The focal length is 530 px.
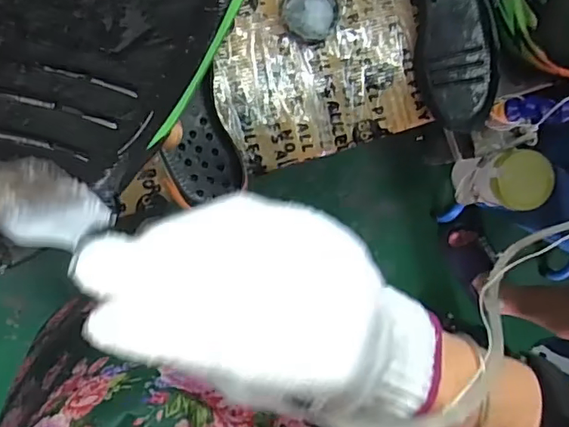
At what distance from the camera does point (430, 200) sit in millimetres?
1365

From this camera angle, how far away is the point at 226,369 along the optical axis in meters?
0.189

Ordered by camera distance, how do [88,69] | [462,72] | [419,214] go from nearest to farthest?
[88,69] < [462,72] < [419,214]

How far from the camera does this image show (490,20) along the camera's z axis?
0.590m

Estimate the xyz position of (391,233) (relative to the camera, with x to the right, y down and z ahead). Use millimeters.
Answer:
(286, 53, 1457)

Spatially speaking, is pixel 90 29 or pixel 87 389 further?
pixel 87 389

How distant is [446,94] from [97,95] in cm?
45.5

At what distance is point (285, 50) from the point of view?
0.574 metres

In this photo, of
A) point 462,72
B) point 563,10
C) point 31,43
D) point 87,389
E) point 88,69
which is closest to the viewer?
point 31,43

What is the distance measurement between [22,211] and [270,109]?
0.389 metres

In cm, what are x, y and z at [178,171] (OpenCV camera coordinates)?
(-10.9, -4.4, 54.1)

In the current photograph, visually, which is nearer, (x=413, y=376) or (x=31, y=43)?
(x=31, y=43)

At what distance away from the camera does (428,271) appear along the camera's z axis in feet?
4.714

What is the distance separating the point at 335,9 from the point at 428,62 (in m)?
0.121

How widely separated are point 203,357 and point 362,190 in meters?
1.200

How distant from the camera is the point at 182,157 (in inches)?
21.31

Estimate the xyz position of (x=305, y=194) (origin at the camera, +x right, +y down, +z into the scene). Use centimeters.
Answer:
(5.1, -4.9, 134.3)

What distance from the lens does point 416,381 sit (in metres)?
0.257

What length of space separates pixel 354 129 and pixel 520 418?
1.206 ft

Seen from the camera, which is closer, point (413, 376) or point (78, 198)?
point (78, 198)

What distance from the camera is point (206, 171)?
1.803 ft

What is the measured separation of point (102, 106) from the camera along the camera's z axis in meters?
0.228

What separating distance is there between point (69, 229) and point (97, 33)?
0.081 metres
